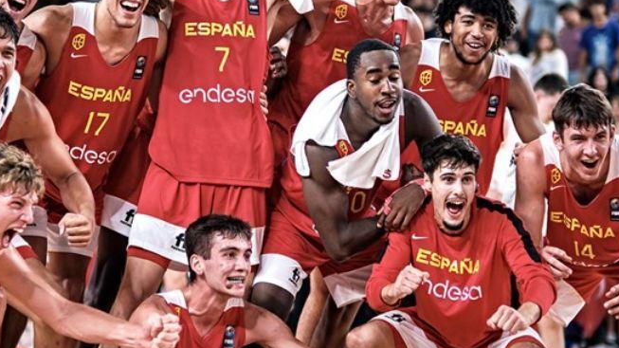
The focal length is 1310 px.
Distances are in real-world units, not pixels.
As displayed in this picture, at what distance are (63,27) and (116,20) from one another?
35 cm

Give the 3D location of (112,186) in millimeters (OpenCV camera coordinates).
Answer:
(-1021, 63, 6748)

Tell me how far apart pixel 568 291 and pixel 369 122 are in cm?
140

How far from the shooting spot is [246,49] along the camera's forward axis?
6524 millimetres

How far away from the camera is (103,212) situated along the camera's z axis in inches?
266

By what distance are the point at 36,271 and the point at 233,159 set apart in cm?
116

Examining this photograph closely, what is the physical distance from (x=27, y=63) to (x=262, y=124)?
1190 millimetres

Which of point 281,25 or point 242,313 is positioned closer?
point 242,313

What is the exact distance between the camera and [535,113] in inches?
284

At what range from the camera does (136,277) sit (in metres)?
6.22

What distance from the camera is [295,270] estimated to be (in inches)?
250

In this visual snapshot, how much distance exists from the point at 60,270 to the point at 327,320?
144 cm

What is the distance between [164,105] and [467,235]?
164 cm

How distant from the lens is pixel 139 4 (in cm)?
626

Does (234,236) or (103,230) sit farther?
(103,230)

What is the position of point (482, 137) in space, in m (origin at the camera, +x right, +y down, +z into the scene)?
(0.91, -0.19, 7.03)

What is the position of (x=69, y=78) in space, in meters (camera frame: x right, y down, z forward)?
(-1.20, -0.48, 6.49)

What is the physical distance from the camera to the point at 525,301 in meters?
5.87

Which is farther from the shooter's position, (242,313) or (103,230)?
(103,230)

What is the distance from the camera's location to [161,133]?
21.2ft

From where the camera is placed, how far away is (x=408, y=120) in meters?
6.46
